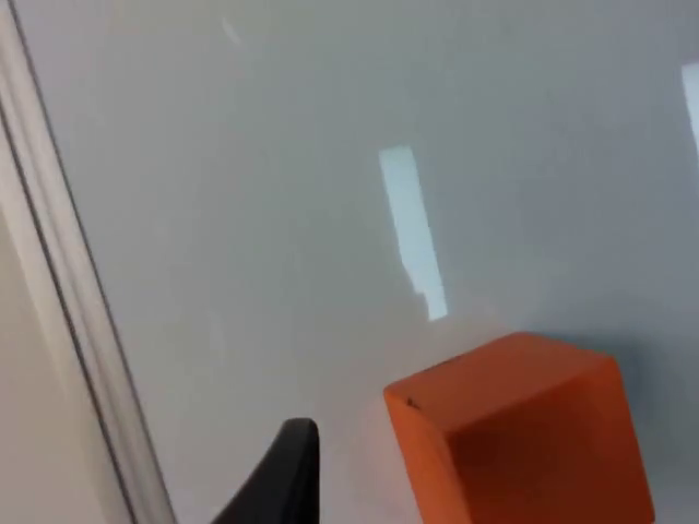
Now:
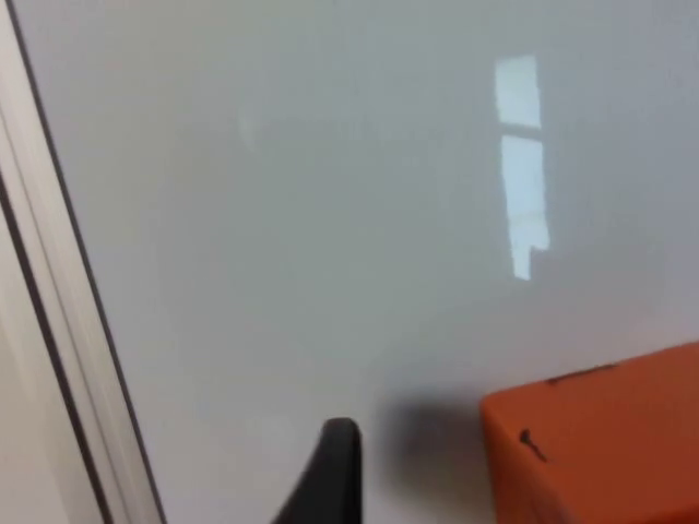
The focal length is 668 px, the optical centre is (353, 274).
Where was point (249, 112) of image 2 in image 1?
[208, 211]
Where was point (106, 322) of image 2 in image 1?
[119, 362]
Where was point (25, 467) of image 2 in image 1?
[65, 476]
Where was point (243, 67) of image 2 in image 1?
[201, 182]
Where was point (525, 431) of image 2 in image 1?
[409, 398]
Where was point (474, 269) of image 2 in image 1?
[367, 299]
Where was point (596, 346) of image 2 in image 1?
[454, 342]
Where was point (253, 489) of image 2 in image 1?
[232, 471]
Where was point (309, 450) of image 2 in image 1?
[269, 438]
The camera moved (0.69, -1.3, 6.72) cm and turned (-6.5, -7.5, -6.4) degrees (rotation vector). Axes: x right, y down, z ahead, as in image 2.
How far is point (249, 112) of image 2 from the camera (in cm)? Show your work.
Same point in image 1: (208, 211)
Lens distortion: small
Corrected for the turn = (208, 211) rotated by (6.5, 7.5, 6.4) degrees = (308, 124)
Shift in x = 308 − 249 = 59 px
Pixels from centre = 308 − 353 = -45 px
Depth = (focal length × move right − pixels from centre × move ahead) / shift = (668 × 0.69 − (-45) × 6.72) / 59 = (460.92 − (-302.4)) / 59 = 763.32 / 59 = 12.9 cm
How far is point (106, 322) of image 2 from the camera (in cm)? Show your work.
Same point in image 1: (119, 362)
Lens distortion: small
Corrected for the turn = (119, 362) rotated by (6.5, 7.5, 6.4) degrees = (211, 263)
Shift in x = 211 − 106 = 105 px
Pixels from centre = 211 − 353 = -142 px
Depth = (focal length × move right − pixels from centre × move ahead) / shift = (668 × 0.69 − (-142) × 6.72) / 105 = (460.92 − (-954.24)) / 105 = 1415.16 / 105 = 13.5 cm
